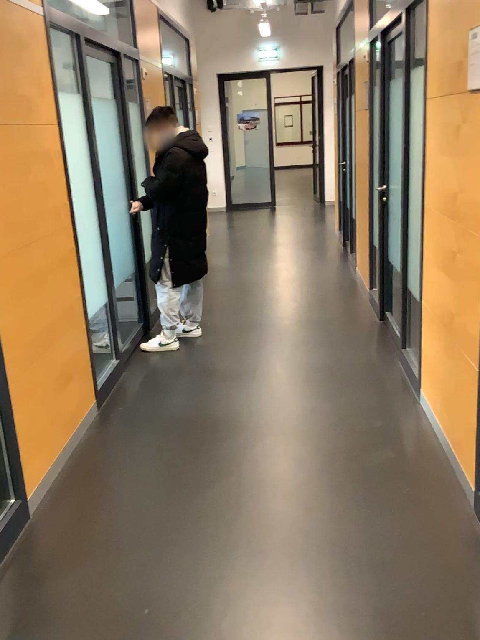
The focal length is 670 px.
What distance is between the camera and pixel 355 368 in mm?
4208

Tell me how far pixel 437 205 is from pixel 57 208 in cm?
183

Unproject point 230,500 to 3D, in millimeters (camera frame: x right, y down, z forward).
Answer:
(-40, 751, 2789)

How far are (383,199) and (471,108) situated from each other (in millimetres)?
2403

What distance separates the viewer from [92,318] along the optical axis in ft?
13.2

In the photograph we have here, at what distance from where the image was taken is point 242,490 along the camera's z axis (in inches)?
112

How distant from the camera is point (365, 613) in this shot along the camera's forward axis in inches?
83.0

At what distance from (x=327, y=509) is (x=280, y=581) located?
0.48 metres

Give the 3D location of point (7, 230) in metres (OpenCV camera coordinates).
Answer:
(-0.92, -0.36, 2.64)

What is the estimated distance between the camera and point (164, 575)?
2.33m

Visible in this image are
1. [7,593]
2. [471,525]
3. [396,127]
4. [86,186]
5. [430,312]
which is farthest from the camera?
[396,127]

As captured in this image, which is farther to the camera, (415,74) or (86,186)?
(415,74)

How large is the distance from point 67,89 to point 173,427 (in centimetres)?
187

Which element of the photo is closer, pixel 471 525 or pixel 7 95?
pixel 471 525

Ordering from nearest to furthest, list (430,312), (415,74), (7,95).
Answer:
(7,95) → (430,312) → (415,74)

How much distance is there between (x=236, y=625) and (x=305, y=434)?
1360 mm

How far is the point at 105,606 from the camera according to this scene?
7.21 ft

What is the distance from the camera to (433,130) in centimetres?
306

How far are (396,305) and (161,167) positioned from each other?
192cm

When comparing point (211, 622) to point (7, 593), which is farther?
point (7, 593)

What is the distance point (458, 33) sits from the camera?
266 cm

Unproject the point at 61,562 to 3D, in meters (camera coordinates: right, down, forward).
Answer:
(-0.65, 0.89, 2.44)

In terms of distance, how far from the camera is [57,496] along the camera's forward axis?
2896mm
